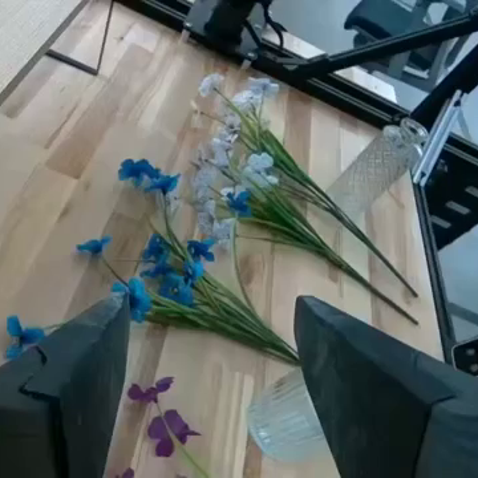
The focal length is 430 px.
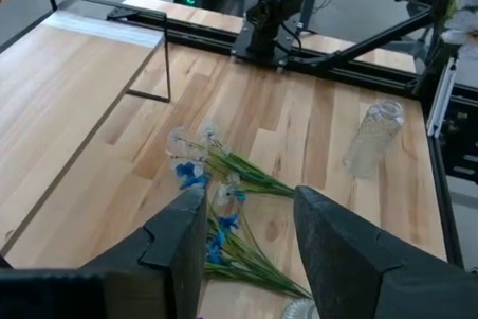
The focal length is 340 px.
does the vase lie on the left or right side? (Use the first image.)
right
